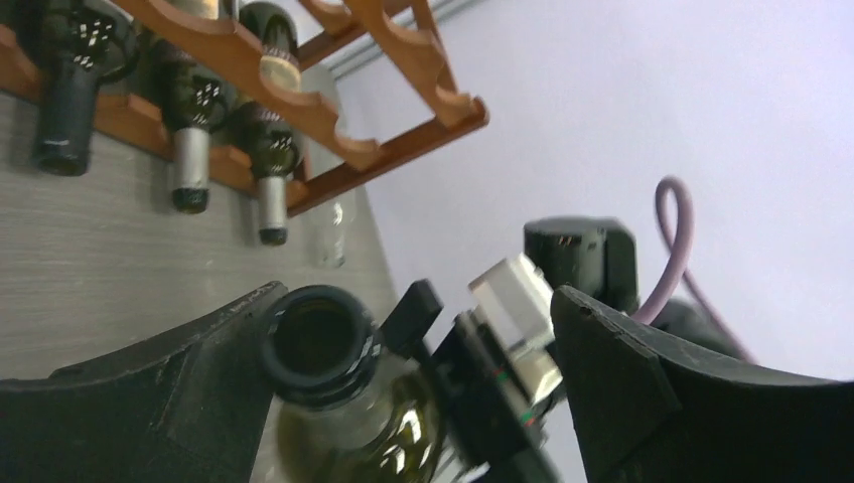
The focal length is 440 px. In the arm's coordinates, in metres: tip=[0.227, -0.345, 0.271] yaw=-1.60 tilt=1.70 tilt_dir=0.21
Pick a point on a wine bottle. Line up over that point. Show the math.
Wine bottle: at (360, 430)
Going straight down, the gripper lands: left of the image
Offset right in the image ≈ 0.037 m
Offset up in the image ≈ -0.017 m
Image right, in the arm's axes = (cos(yaw), sin(yaw)) = (cos(-1.60), sin(-1.60)) = (-0.029, -1.000)
Image up, in the arm's axes = (-sin(yaw), cos(yaw)) = (1.000, -0.029)
Move = offset right × image right + offset up × image up = 0.037 × (-0.029, -1.000) + (-0.017) × (1.000, -0.029) = (-0.018, -0.037) m
New position = tip + move = (0.227, -0.345) + (-0.018, -0.037) = (0.209, -0.382) m
Length of the move = √((-0.018)² + (-0.037)²) = 0.041 m
Lined up already (within 0.02 m)? 0.041 ≥ 0.02, so no
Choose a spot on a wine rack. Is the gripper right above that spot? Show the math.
Wine rack: at (215, 40)
Going straight down, the gripper lands: left of the image
Offset right in the image ≈ -0.109 m (as if seen from straight overhead; perspective puts the point's pixel right of the landing spot)
Offset up in the image ≈ 0.207 m
Image right, in the arm's axes = (cos(yaw), sin(yaw)) = (cos(-1.60), sin(-1.60)) = (-0.029, -1.000)
Image up, in the arm's axes = (-sin(yaw), cos(yaw)) = (1.000, -0.029)
Move = offset right × image right + offset up × image up = -0.109 × (-0.029, -1.000) + 0.207 × (1.000, -0.029) = (0.210, 0.103) m
New position = tip + move = (0.227, -0.345) + (0.210, 0.103) = (0.437, -0.242) m
Length of the move = √(0.210² + 0.103²) = 0.234 m
Lined up (within 0.02 m)? 0.234 ≥ 0.02, so no
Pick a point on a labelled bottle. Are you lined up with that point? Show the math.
Labelled bottle: at (87, 55)
Going straight down, the gripper lands: left of the image
Offset right in the image ≈ -0.144 m (as if seen from straight overhead; perspective puts the point's pixel right of the landing spot)
Offset up in the image ≈ 0.207 m
Image right, in the arm's axes = (cos(yaw), sin(yaw)) = (cos(-1.60), sin(-1.60)) = (-0.029, -1.000)
Image up, in the arm's axes = (-sin(yaw), cos(yaw)) = (1.000, -0.029)
Move = offset right × image right + offset up × image up = -0.144 × (-0.029, -1.000) + 0.207 × (1.000, -0.029) = (0.211, 0.138) m
New position = tip + move = (0.227, -0.345) + (0.211, 0.138) = (0.438, -0.207) m
Length of the move = √(0.211² + 0.138²) = 0.252 m
Lined up (within 0.02 m)? 0.252 ≥ 0.02, so no
